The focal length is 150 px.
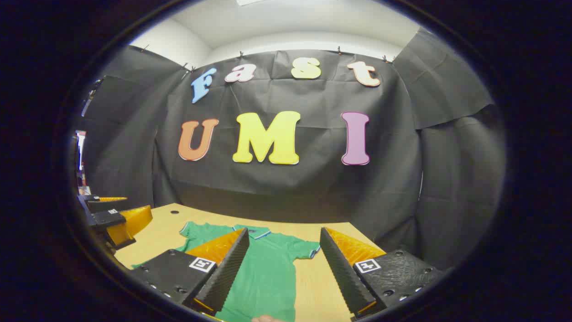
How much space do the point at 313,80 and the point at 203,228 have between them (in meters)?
1.10

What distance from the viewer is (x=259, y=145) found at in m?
0.74

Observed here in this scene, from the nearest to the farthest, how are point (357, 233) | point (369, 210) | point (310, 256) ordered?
point (310, 256)
point (357, 233)
point (369, 210)

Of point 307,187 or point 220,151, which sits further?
point 220,151

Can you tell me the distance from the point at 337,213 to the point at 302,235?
246 millimetres

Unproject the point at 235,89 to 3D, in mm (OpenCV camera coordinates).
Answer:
(-334, -539, 820)

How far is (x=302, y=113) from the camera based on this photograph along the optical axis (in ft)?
2.44

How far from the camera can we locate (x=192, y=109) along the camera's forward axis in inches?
33.44

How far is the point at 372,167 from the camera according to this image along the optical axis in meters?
0.65

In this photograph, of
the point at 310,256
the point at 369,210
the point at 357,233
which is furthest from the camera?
the point at 369,210

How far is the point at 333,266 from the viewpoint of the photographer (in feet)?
0.27

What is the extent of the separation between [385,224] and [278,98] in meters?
1.01

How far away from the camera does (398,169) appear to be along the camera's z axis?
1.961 feet

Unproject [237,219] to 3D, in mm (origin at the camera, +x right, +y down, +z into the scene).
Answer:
(-262, 356, 692)

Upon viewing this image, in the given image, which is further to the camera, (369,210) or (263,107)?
(263,107)

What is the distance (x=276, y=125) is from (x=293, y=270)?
728 millimetres

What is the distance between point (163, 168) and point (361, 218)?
1.32 m

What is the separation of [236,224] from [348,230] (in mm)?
545

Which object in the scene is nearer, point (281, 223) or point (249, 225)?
point (249, 225)

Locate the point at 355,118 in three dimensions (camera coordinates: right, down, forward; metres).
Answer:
(0.360, -0.250, 0.668)

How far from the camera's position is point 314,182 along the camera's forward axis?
68.4 centimetres

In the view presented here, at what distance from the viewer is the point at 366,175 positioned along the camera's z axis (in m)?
0.65

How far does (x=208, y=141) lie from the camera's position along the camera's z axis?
782mm
